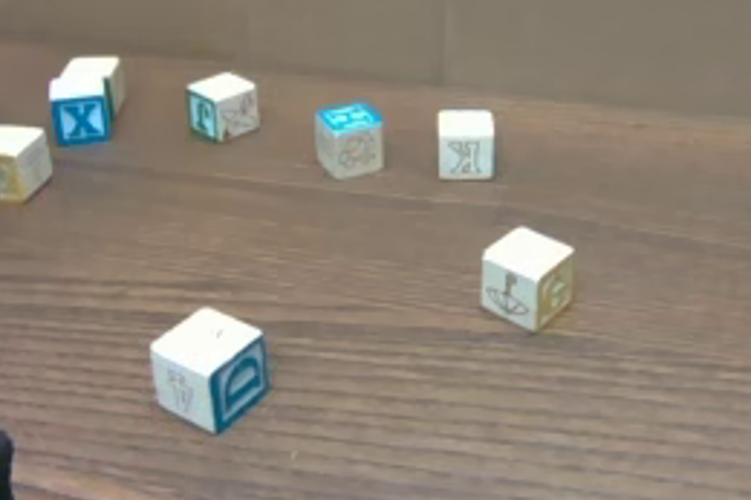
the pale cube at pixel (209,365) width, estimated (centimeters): 4.4
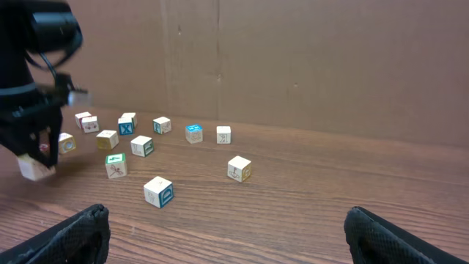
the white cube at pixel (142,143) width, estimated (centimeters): 4.2
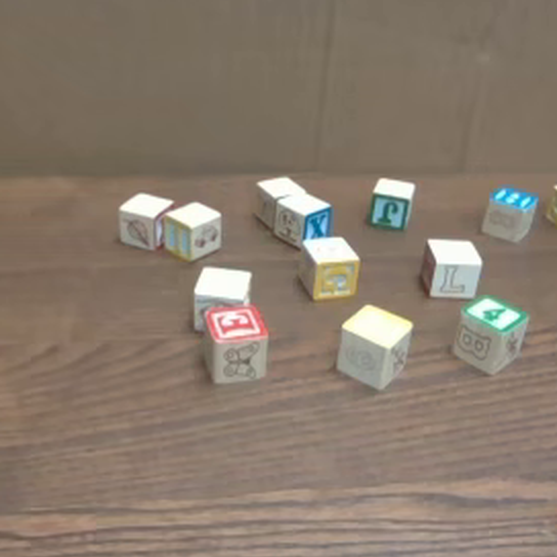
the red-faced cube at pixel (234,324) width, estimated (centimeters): 3.3
